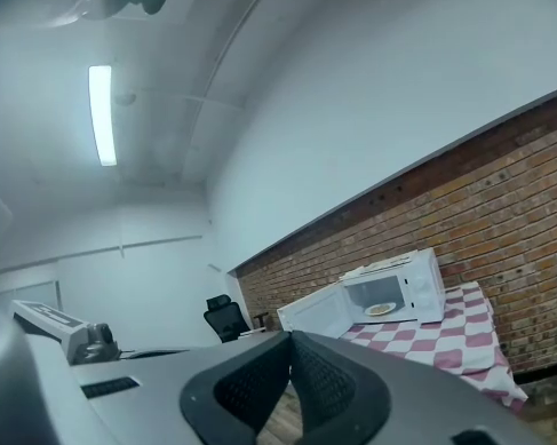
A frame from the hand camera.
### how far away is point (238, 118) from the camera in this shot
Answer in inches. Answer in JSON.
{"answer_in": 78.9}

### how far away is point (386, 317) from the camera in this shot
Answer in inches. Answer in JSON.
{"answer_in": 24.3}

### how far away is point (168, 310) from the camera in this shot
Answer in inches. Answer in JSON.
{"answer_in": 81.2}

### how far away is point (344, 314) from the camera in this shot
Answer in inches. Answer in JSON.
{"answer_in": 29.1}

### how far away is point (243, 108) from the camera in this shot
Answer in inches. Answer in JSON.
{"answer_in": 74.6}

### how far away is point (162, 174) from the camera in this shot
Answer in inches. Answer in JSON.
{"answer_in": 103.8}

